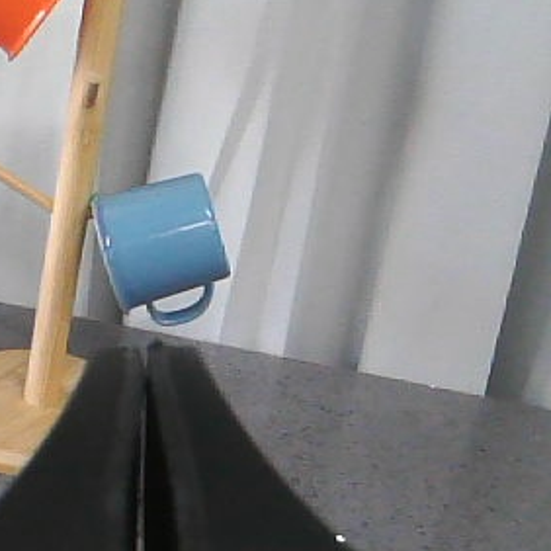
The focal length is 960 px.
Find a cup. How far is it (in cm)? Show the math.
Pixel: (157, 231)
Endpoints: (106, 268), (219, 237)
Span in pixels = √((219 − 106)² + (268 − 237)²) = 117 px
Actual span ≈ 6.7 cm
Depth = focal length × actual span ÷ span in pixels = 960 × 6.7 ÷ 117 = 55.0 cm
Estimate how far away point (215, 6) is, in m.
0.664
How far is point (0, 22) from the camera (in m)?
0.504
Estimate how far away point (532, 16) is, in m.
0.634
